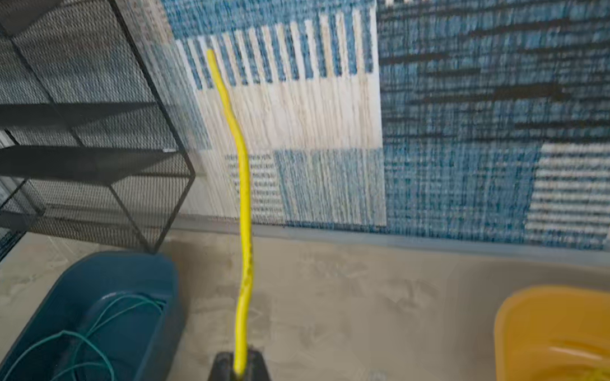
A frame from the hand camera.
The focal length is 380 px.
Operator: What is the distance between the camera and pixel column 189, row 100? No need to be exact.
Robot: 45 cm
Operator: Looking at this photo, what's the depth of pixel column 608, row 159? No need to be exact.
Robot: 40 cm
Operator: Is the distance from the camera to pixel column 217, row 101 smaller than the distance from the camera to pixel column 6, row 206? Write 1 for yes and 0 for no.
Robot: 1
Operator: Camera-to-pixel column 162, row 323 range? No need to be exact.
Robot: 36 cm
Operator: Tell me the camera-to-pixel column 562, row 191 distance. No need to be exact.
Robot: 43 cm
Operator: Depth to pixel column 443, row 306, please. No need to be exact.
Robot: 41 cm
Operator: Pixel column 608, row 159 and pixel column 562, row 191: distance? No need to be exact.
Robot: 5 cm
